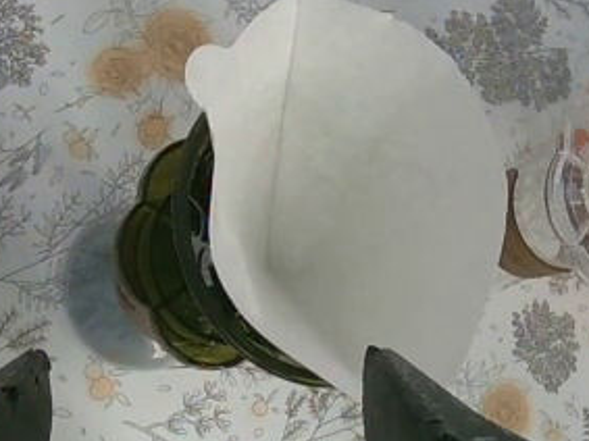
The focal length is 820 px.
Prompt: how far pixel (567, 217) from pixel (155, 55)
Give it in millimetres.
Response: 242

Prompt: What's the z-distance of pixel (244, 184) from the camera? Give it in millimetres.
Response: 229

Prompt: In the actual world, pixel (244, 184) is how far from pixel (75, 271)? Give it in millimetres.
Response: 228

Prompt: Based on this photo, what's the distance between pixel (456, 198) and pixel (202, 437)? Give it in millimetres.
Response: 259

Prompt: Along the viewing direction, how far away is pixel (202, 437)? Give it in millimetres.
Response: 445

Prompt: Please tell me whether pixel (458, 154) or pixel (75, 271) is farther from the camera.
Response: pixel (75, 271)

